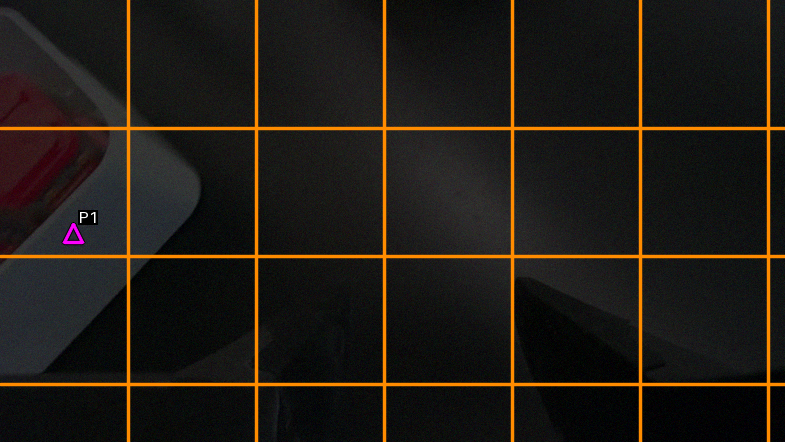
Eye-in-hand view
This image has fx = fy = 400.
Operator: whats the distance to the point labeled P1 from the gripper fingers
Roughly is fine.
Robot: 192 millimeters.
